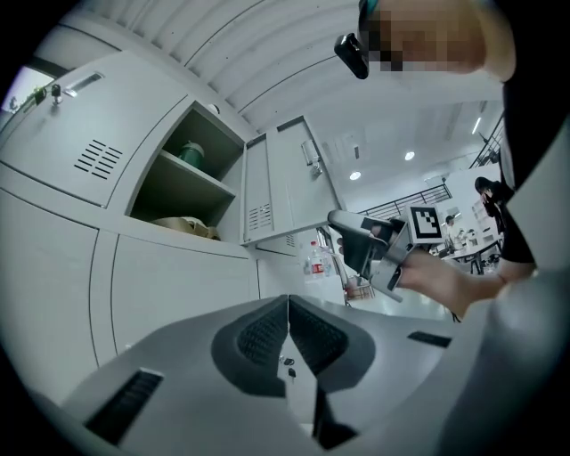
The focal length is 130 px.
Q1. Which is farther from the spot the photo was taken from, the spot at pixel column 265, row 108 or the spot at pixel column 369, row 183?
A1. the spot at pixel column 369, row 183

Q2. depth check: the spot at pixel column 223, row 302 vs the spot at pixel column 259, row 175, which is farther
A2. the spot at pixel column 259, row 175

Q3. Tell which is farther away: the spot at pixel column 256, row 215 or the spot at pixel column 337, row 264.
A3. the spot at pixel column 337, row 264

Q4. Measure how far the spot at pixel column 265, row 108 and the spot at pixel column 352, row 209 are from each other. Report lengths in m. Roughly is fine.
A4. 5.46m

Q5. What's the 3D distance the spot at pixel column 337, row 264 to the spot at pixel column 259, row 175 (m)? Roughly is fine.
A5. 2.24m

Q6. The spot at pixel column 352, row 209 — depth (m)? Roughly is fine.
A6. 5.57m

